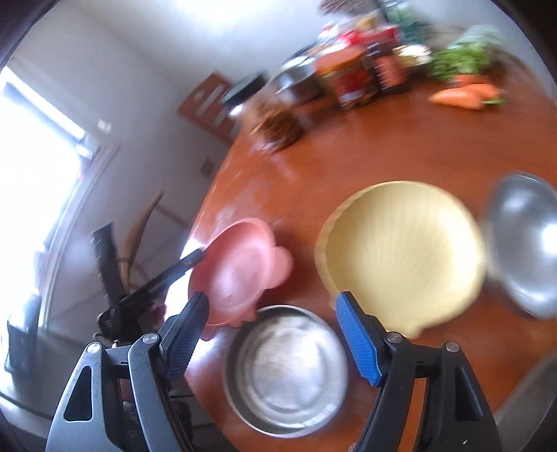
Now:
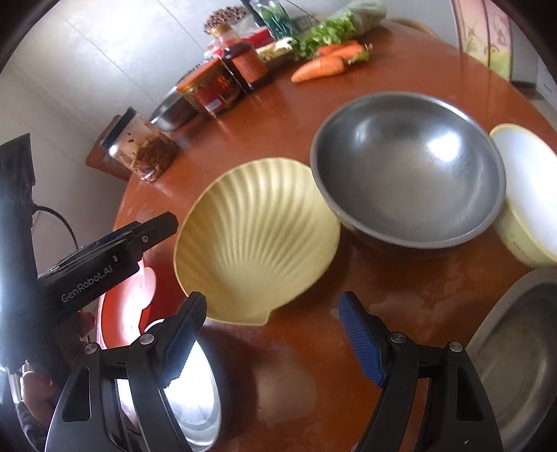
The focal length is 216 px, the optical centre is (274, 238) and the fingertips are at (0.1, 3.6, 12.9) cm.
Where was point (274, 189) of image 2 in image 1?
[430, 217]
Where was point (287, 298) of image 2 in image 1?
[430, 320]
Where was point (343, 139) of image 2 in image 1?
[498, 197]
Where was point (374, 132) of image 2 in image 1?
[525, 206]
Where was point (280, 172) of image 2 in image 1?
[439, 204]
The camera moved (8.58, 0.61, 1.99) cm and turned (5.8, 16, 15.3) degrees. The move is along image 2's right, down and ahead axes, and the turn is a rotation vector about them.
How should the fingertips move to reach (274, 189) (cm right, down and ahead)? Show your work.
Match in image 1: (430, 217)
Lens distortion: too large to triangulate
Depth by eye ≈ 18.4 cm
Right of the camera = (x − centre x) × depth ÷ focal length = (274 − 274) × 18.4 ÷ 216 = 0.0 cm
Down from the camera = (y − centre y) × depth ÷ focal length = (189 − 238) × 18.4 ÷ 216 = -4.2 cm
From the fingertips = (right, down, depth) − fingertips = (0.0, -4.2, 18.4) − (0.1, 3.6, 12.9) = (-0.1, -7.8, 5.5) cm
Would the fingertips close on that exact spot? no
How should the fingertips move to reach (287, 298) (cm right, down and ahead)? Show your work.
Match in image 1: (430, 320)
Lens distortion: too large to triangulate
Depth by eye ≈ 14.2 cm
Right of the camera ≈ 0.9 cm
Down from the camera ≈ 4.1 cm
From the fingertips = (right, down, depth) − fingertips = (0.9, 4.1, 14.2) − (0.1, 3.6, 12.9) = (0.8, 0.5, 1.3) cm
Would the fingertips close on that exact spot? maybe
